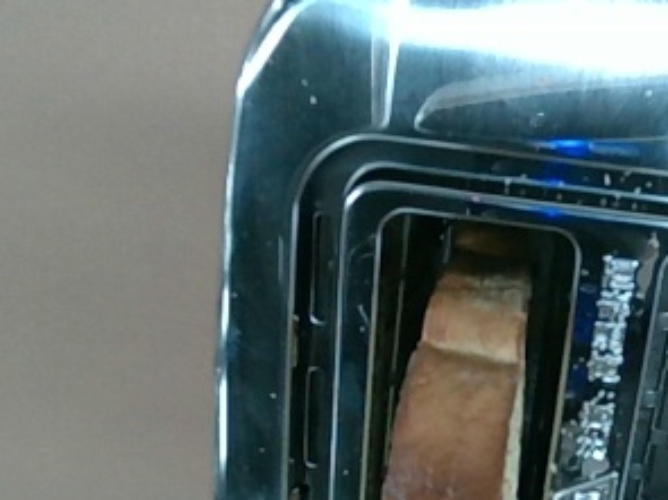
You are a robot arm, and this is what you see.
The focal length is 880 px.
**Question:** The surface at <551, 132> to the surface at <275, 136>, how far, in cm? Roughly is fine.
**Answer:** The distance is about 5 cm.

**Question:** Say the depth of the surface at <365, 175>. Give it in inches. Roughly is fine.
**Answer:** 6 in.

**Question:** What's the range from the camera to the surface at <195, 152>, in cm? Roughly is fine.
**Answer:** Roughly 36 cm from the viewpoint.

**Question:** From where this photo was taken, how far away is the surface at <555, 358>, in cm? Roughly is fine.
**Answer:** 16 cm from the camera.

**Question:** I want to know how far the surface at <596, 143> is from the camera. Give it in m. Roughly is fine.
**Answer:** It's about 0.15 m away.

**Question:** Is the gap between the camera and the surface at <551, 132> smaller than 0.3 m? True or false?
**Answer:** true

